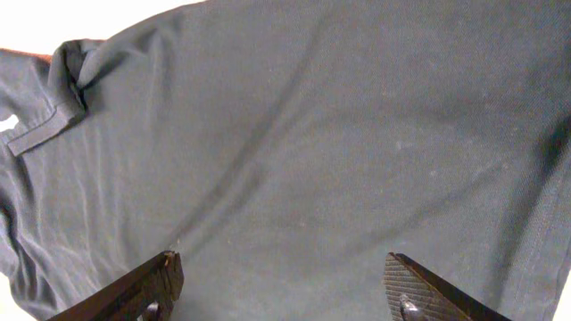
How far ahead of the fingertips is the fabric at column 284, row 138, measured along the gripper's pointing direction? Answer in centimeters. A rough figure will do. Around 12 cm to go.
